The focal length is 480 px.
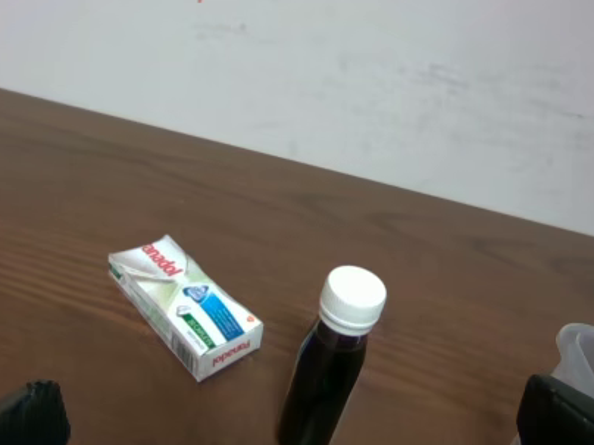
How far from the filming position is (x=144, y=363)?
0.297 metres

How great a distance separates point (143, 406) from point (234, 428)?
0.054 metres

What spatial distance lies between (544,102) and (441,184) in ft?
0.472

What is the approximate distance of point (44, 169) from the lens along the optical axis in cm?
47.3

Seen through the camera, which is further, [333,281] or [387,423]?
[387,423]

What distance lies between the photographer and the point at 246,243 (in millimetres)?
438

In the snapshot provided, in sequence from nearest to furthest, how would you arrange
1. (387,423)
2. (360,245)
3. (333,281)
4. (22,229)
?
(333,281) < (387,423) < (22,229) < (360,245)

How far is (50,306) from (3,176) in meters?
0.196

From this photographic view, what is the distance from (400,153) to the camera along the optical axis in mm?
594

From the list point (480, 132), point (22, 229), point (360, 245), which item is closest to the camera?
point (22, 229)

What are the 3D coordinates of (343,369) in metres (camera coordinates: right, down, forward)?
(0.022, 0.072, 0.232)

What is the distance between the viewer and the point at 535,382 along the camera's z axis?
91 millimetres

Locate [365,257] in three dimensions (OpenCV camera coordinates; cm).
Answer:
(6.5, 3.4, 45.8)

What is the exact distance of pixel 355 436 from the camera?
0.285 meters

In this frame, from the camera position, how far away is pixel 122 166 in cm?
51.2

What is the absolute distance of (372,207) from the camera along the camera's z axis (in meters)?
0.553

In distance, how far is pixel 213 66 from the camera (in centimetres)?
57.2

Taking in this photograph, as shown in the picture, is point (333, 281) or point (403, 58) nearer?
point (333, 281)

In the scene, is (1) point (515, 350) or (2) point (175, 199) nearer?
(1) point (515, 350)

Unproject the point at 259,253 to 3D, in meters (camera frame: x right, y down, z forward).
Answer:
(-0.034, 0.028, 0.428)

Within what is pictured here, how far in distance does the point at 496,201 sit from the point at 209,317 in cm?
44.5

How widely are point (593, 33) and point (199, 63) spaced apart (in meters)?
0.430

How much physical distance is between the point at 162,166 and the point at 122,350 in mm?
274
